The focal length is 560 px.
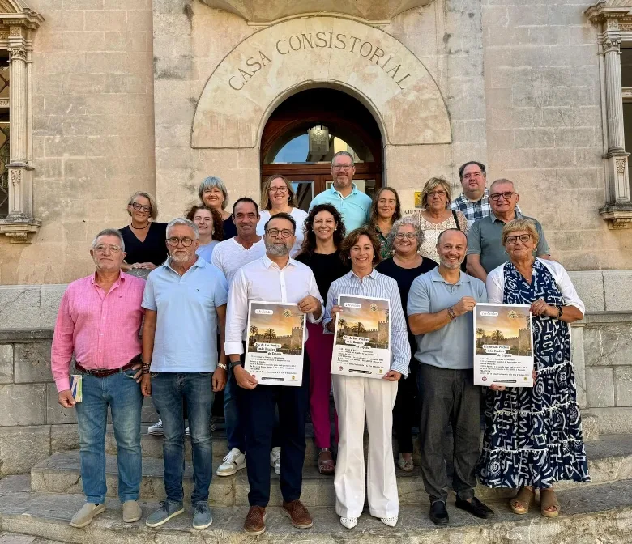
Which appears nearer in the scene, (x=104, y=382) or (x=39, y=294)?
(x=104, y=382)

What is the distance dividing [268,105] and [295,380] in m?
5.83

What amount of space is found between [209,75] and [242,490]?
6407 mm

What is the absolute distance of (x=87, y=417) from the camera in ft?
13.7

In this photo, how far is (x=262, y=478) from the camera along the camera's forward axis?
4.05 metres

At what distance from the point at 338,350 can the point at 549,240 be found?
20.8 feet

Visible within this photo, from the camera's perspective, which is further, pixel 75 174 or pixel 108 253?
pixel 75 174

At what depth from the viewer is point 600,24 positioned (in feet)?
30.1

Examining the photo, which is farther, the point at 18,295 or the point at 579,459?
the point at 18,295

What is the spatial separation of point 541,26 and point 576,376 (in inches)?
245

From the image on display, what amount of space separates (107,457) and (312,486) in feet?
7.09

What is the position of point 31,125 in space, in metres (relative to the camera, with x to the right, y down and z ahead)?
(-4.61, -2.38, 9.01)

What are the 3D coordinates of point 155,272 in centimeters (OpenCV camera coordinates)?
(-122, 0, 425)

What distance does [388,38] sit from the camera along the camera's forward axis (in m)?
8.75

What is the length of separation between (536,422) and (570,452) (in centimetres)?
38

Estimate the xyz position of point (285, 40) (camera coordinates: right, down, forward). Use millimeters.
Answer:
(-477, -3635, 8750)

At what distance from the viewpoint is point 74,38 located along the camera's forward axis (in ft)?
29.7

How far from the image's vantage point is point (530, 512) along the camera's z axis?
4367 millimetres

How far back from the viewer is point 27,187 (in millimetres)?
8969

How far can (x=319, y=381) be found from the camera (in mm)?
4527

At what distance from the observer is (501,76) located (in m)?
9.15
